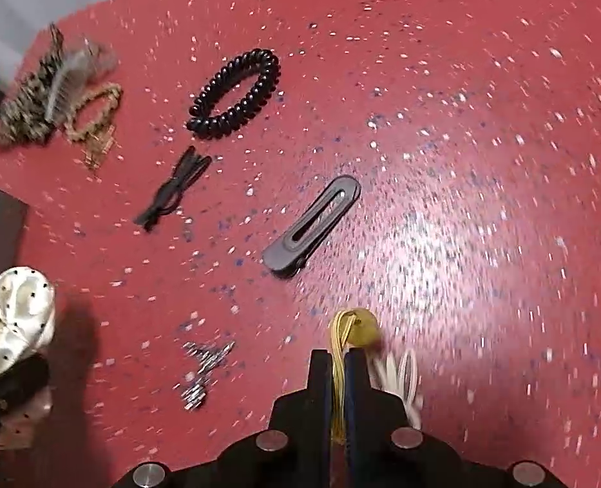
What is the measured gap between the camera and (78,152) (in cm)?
26.9

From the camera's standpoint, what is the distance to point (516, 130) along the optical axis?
0.170 meters

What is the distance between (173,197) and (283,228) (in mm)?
73

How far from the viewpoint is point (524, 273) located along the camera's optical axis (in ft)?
0.495

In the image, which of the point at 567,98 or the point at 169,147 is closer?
the point at 567,98

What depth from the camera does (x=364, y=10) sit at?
224 millimetres

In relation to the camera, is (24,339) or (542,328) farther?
(24,339)

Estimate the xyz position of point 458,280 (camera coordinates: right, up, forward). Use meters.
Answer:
(0.068, -0.015, 0.160)

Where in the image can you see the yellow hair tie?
[352,328]

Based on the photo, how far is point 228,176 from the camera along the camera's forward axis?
21.2cm

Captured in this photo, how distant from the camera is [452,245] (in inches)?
6.48

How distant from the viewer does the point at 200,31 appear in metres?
0.267

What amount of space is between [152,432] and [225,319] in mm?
76

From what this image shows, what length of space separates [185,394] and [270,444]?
0.423 feet

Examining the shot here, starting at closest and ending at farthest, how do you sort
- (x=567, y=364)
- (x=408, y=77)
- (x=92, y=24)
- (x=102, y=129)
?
(x=567, y=364) → (x=408, y=77) → (x=102, y=129) → (x=92, y=24)

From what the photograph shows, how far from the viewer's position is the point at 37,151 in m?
0.295

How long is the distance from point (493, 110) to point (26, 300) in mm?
271

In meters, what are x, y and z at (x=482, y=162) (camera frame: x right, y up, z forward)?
(0.085, 0.040, 0.171)
